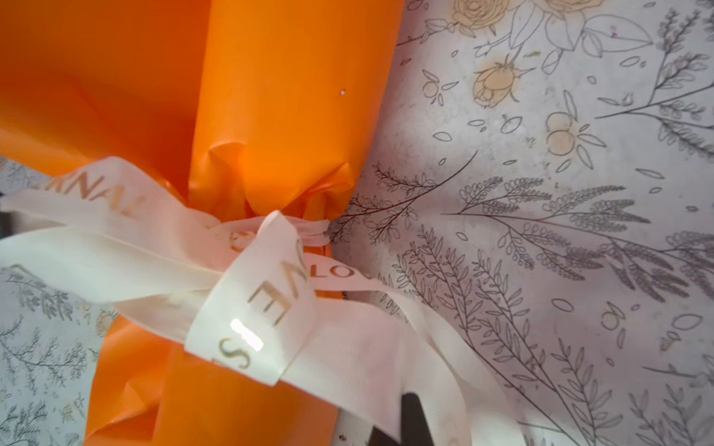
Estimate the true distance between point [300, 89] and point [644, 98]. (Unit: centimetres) 13.0 centimetres.
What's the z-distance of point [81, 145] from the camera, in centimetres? 13.4 centimetres.
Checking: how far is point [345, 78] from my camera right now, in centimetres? 13.0 centimetres.
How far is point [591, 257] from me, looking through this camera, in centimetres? 12.2 centimetres.
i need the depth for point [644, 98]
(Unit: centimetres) 11.8 centimetres.
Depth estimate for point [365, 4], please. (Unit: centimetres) 12.8 centimetres.
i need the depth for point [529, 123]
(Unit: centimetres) 13.8 centimetres.
